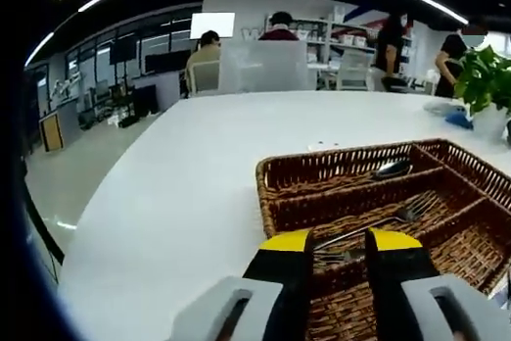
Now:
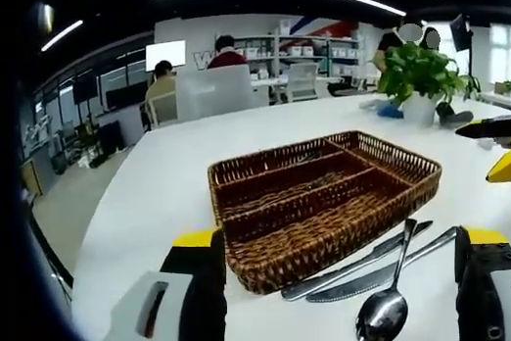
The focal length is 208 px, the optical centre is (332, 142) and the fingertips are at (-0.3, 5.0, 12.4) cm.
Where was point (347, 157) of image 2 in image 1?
[445, 175]
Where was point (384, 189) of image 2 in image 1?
[484, 223]
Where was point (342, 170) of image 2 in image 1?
[433, 191]
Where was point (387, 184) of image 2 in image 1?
[489, 218]
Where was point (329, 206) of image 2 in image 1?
[434, 245]
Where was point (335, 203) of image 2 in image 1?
[441, 241]
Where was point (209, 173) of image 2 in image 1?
[259, 171]
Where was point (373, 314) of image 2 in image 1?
out of view
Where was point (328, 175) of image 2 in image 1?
[418, 196]
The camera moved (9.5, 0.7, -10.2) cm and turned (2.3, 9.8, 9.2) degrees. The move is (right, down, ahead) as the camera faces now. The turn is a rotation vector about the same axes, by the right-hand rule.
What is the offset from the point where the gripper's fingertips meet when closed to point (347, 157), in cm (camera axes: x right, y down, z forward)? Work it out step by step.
Same point in image 1: (445, 175)
Lens distortion: too large to triangulate
Depth by eye ≈ 39.0 cm
Right of the camera = (x - centre x) × depth / focal length = (347 - 332) × 39.0 / 208 = 2.8 cm
Down from the camera = (y - centre y) × depth / focal length = (157 - 142) × 39.0 / 208 = 2.8 cm
Offset = (right, down, depth) - fingertips = (2.8, 2.8, 39.0) - (-0.3, 5.0, 12.4) = (3.1, -2.2, 26.6) cm
Would closing now pinch that exact spot? no
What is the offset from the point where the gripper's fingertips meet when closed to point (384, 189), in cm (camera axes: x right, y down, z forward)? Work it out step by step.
Same point in image 1: (484, 223)
Lens distortion: too large to triangulate
Depth by eye ≈ 32.6 cm
Right of the camera ≈ 8.5 cm
Down from the camera ≈ 7.6 cm
Offset = (right, down, depth) - fingertips = (8.5, 7.6, 32.6) - (-0.3, 5.0, 12.4) = (8.8, 2.6, 20.2) cm
Would closing now pinch that exact spot? no
